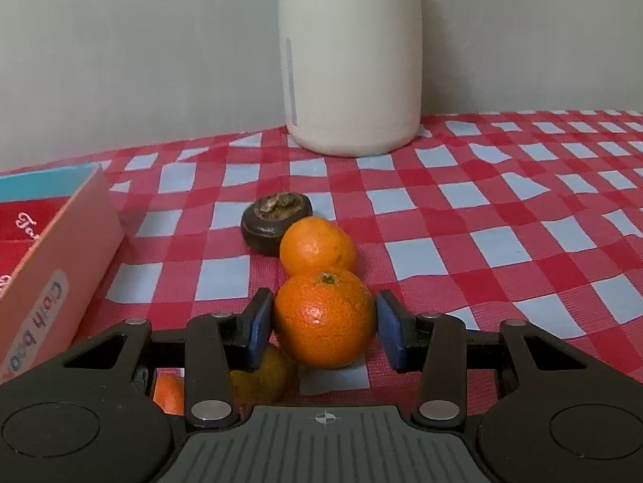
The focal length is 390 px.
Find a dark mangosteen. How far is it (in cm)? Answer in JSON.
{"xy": [276, 221], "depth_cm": 21.8}
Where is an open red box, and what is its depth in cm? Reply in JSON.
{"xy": [15, 287], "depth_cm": 12.6}
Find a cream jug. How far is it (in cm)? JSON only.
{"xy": [351, 16], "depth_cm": 27.3}
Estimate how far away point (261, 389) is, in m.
0.13
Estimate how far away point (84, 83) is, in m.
0.39
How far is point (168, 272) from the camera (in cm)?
21.7
